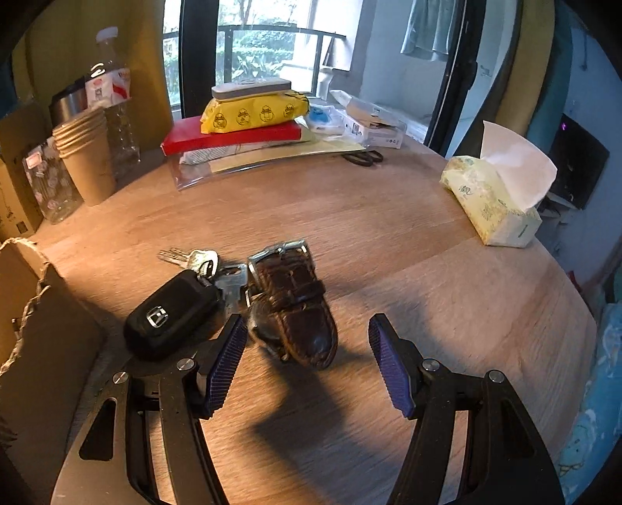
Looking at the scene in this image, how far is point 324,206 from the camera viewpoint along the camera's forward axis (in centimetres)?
22.2

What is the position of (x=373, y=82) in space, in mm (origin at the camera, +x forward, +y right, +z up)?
(1687, 592, 1532)

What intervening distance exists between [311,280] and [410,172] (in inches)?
10.86

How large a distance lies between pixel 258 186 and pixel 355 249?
12.2 centimetres

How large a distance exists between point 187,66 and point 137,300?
416 mm

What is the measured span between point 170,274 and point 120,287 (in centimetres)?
4.6

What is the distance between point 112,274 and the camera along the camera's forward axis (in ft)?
0.484

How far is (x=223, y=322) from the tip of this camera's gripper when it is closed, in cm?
5.3

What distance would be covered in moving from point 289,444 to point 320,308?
0.255 feet

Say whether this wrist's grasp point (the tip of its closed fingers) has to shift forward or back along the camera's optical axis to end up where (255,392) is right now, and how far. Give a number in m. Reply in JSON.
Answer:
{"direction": "back", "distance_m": 0.019}

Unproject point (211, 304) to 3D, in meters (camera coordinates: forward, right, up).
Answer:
(0.133, -0.057, -0.030)

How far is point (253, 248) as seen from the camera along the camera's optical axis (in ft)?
0.589

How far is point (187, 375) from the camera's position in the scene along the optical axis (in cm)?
6.8

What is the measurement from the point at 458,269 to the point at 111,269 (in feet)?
0.973

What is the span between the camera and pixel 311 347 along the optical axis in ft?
0.261

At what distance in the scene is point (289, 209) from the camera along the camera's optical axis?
0.705ft

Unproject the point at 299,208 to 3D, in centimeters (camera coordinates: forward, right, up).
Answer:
(21.6, -0.7, 4.1)

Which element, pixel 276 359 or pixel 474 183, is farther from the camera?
pixel 474 183

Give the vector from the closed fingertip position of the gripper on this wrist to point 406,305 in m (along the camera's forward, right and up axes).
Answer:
(0.025, 0.068, 0.001)

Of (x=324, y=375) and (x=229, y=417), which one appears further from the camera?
(x=324, y=375)

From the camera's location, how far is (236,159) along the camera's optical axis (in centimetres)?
27.5

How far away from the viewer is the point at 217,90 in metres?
0.223

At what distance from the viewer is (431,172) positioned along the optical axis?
1.000ft

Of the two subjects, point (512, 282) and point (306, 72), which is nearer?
point (512, 282)

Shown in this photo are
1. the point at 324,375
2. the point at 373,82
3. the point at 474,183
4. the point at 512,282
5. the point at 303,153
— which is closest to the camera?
the point at 324,375

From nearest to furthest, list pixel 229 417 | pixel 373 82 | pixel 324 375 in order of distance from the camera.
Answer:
pixel 229 417, pixel 324 375, pixel 373 82

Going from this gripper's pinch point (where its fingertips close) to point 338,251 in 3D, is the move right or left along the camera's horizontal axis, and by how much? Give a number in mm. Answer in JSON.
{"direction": "right", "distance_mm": 23}
